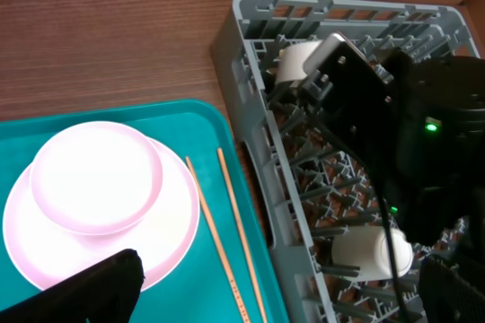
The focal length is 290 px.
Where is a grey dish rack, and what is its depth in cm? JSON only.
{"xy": [315, 189], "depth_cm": 42.2}
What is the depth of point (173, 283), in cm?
34.5
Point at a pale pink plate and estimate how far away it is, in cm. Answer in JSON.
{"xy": [52, 252], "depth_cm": 30.3}
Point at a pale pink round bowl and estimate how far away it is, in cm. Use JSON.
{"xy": [96, 162], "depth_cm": 33.8}
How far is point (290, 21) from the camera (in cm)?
44.4
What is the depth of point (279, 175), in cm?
35.6
